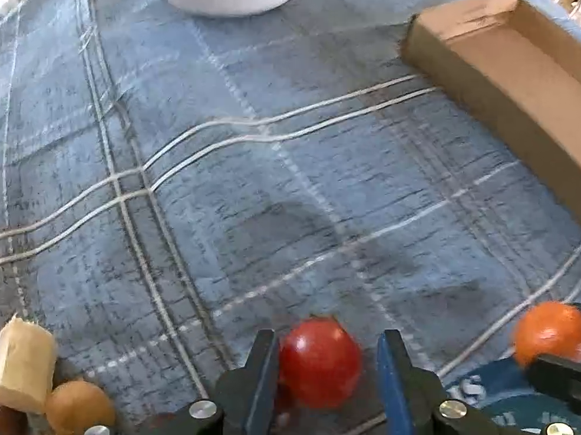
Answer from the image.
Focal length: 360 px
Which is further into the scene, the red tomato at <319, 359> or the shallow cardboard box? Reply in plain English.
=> Out of the red tomato at <319, 359> and the shallow cardboard box, the one further from the camera is the shallow cardboard box.
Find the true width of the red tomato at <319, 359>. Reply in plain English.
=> Edge to edge, the red tomato at <319, 359> spans 2.8 cm.
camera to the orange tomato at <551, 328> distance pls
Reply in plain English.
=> The orange tomato at <551, 328> lies at roughly 12.8 cm from the camera.
